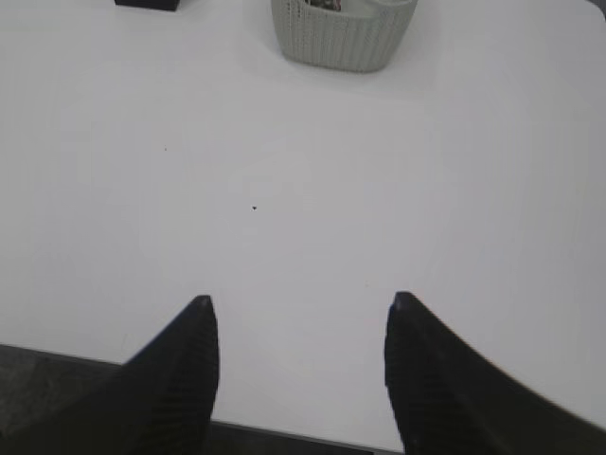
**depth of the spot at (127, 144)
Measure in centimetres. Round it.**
43 centimetres

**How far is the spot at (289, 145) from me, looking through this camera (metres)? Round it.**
0.44 metres

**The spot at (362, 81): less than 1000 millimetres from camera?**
yes

